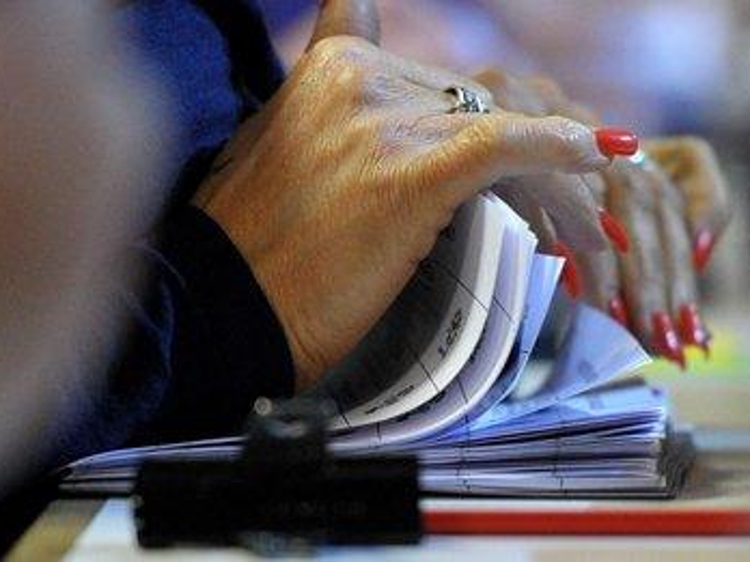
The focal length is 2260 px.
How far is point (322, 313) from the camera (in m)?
0.68
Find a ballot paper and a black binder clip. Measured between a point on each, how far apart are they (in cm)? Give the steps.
Ballot paper: pixel (473, 386), depth: about 65.1 cm
Black binder clip: pixel (281, 492), depth: about 59.3 cm
Gap across the image: about 5.6 cm
Depth gap = 65.1 - 59.3 = 5.8 cm
Distance = sqrt(gap across the image^2 + depth gap^2) = sqrt(5.6^2 + 5.8^2) = 8.1 cm
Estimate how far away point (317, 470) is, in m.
0.59
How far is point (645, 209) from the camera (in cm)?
92.2
